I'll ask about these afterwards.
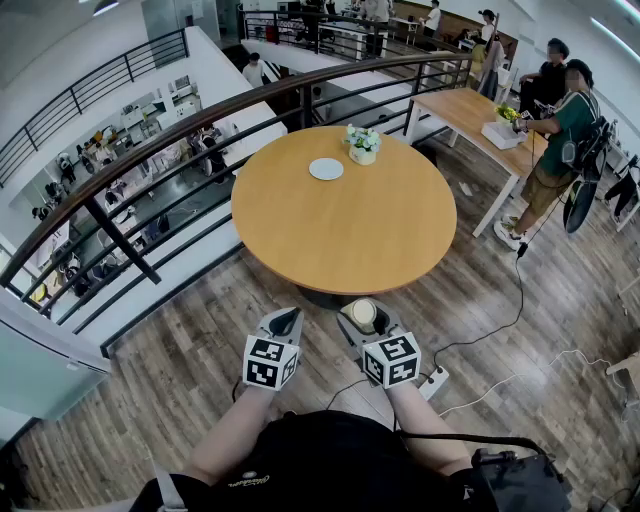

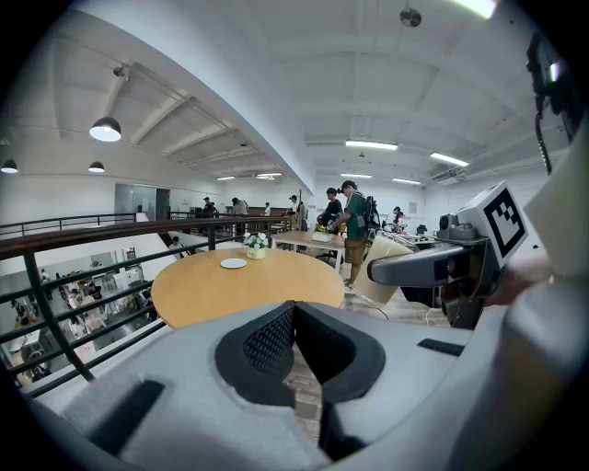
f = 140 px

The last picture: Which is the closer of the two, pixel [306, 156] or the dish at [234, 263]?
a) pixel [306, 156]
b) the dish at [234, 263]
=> b) the dish at [234, 263]
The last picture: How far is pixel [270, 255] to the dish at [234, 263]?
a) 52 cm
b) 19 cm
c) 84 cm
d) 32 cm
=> d) 32 cm
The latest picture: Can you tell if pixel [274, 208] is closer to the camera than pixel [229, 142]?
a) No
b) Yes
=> a) No
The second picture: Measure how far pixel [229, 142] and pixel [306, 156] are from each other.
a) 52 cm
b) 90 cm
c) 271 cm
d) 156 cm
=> c) 271 cm
